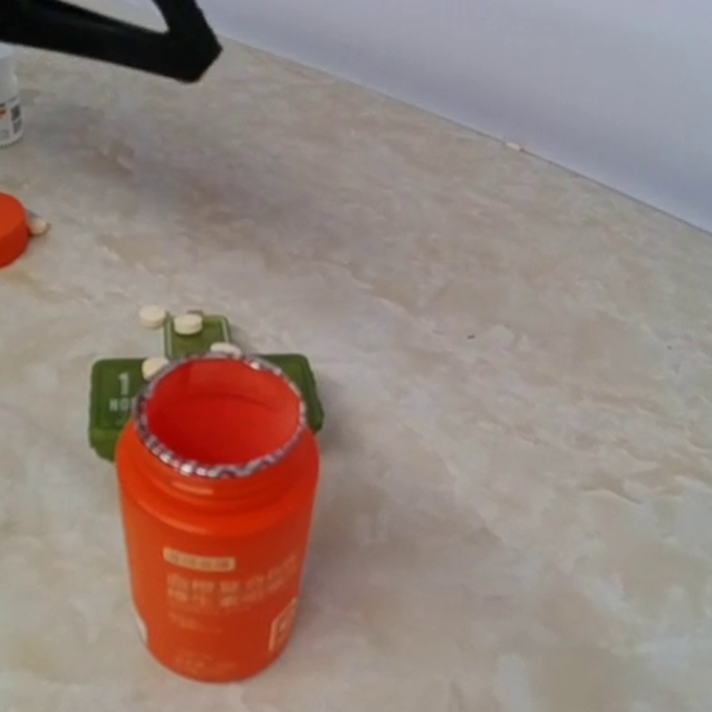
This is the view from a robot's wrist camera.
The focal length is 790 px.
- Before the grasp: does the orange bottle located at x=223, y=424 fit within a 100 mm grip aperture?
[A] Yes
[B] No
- A
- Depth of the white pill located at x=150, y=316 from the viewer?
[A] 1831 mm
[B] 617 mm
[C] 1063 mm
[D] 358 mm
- D
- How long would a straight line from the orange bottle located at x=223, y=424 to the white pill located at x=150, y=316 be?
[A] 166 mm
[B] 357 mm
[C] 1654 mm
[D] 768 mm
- A
